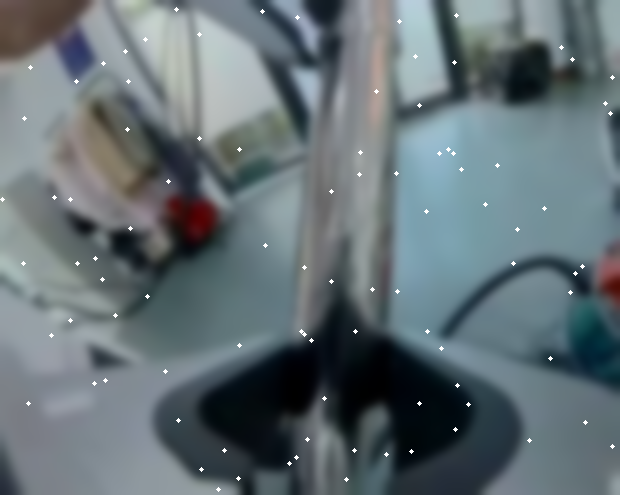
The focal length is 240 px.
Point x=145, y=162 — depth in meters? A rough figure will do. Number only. 1.3
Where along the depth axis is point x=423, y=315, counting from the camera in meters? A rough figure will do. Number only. 0.8
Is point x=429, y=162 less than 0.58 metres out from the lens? no
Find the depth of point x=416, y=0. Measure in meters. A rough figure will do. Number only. 1.2
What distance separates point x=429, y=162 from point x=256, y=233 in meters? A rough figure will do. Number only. 1.3
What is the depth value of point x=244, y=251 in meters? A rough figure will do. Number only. 1.6
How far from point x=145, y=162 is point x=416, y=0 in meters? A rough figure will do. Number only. 2.3
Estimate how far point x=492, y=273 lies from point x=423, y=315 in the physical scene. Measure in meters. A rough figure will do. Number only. 0.3
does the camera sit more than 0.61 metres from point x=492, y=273 yes
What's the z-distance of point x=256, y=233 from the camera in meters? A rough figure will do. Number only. 1.7
